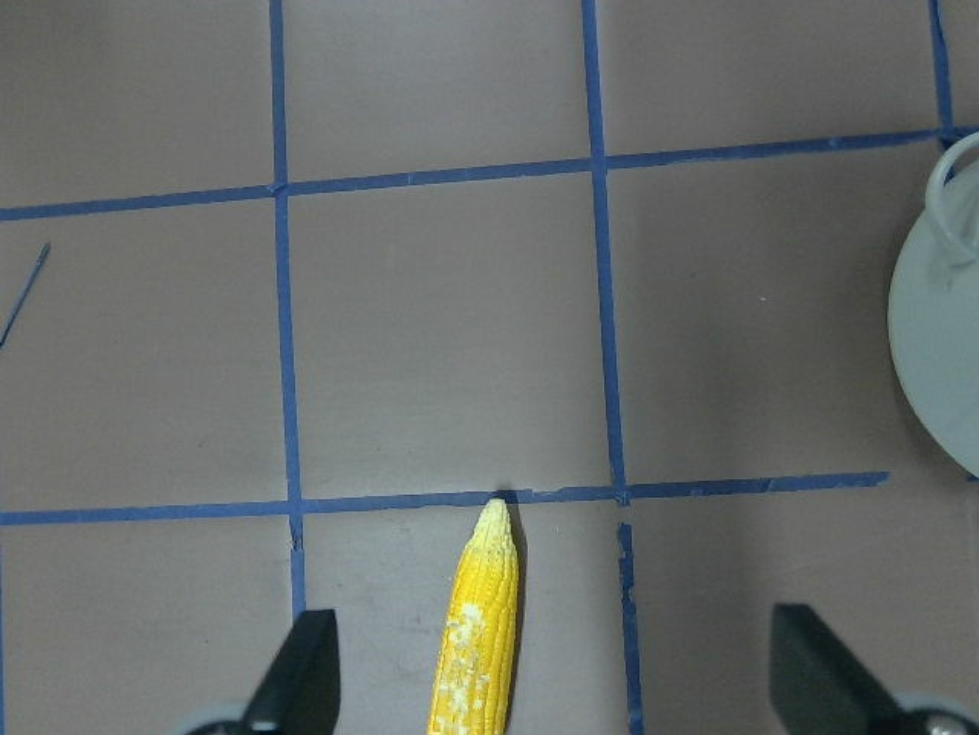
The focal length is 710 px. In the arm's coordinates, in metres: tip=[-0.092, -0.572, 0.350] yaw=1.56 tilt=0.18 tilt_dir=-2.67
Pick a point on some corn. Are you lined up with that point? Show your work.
Corn: pixel (470, 689)
Spot straight below the gripper: (554, 476)
Error right in the picture ≈ -0.058 m
Error up in the picture ≈ -0.136 m
Picture right, in the arm's axes = (cos(yaw), sin(yaw)) = (cos(1.56), sin(1.56)) = (0.011, 1.000)
Picture up, in the arm's axes = (-sin(yaw), cos(yaw)) = (-1.000, 0.011)
Move = error right × picture right + error up × picture up = -0.058 × (0.011, 1.000) + (-0.136) × (-1.000, 0.011) = (0.135, -0.059) m
New position = tip + move = (-0.092, -0.572) + (0.135, -0.059) = (0.043, -0.631) m
Distance to move = √(0.135² + (-0.059)²) = 0.147 m
Lined up (within 0.02 m)? 0.147 ≥ 0.02, so no
